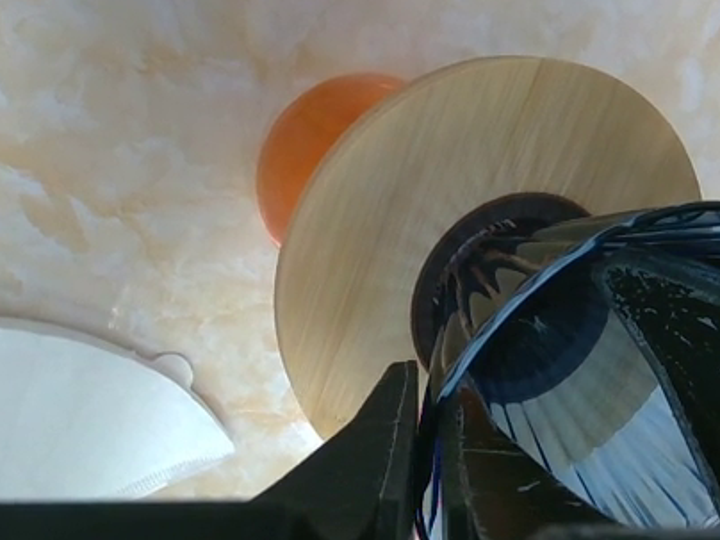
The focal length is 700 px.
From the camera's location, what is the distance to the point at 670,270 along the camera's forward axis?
0.143 meters

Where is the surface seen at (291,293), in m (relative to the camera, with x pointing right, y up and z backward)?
(-0.015, -0.005, -0.156)

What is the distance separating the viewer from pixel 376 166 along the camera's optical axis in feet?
0.498

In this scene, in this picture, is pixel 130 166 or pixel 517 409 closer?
pixel 517 409

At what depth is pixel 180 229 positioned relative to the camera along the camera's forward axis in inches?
11.42

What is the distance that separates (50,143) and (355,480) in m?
0.226

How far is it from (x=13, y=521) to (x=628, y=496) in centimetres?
16.7

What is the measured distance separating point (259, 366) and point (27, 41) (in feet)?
0.511

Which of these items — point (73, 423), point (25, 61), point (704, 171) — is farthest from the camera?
point (704, 171)

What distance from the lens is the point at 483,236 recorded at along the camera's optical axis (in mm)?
164

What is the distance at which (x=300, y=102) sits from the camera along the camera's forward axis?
0.919 ft

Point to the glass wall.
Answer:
[590, 384]

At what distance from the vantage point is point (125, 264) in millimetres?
289

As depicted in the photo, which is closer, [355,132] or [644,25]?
[355,132]

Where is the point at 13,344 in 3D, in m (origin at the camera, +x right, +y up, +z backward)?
(-0.137, -0.030, -0.288)

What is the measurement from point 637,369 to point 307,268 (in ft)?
0.297

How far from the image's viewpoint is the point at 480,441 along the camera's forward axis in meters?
0.098

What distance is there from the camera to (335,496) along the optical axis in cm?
8.0
